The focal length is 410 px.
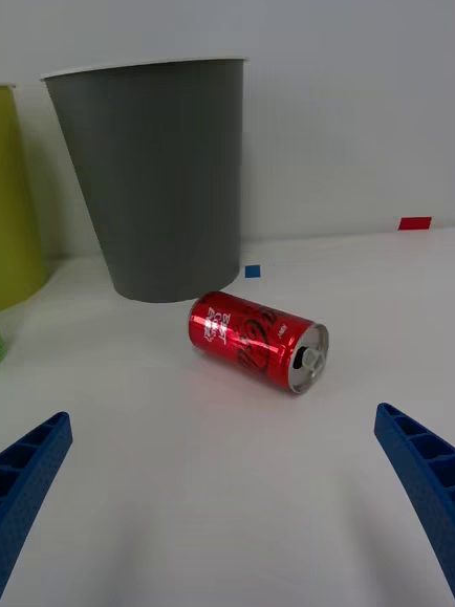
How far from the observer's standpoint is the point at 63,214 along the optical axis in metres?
0.578

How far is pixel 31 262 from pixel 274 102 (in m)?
0.360

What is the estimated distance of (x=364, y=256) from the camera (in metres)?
0.522

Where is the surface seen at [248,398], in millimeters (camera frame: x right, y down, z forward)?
(16, 70, 304)

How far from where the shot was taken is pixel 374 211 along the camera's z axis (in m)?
0.584

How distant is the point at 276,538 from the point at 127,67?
0.347m

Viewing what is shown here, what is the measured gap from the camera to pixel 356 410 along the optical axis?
0.931ft

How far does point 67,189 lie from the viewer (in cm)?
55.9

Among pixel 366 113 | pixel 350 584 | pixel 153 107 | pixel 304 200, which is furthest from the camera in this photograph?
pixel 304 200

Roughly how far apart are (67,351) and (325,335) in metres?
0.233

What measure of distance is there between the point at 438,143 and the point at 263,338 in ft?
1.387

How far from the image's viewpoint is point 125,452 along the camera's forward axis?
0.266 m

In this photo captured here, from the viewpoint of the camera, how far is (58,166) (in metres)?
0.544

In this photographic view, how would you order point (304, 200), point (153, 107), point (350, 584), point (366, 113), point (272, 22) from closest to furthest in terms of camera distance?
1. point (350, 584)
2. point (153, 107)
3. point (272, 22)
4. point (366, 113)
5. point (304, 200)

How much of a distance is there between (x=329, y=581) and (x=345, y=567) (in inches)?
0.40

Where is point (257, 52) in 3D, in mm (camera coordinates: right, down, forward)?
(35, -297, 482)

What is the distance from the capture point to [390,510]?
0.217 m

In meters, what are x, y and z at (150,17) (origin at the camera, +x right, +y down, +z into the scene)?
(-0.088, -0.327, 0.461)

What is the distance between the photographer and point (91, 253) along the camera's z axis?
610 mm

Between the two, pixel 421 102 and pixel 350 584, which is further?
pixel 421 102

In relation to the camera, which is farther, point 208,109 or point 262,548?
point 208,109

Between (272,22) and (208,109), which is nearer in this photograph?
(208,109)

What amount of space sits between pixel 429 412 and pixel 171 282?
10.77 inches
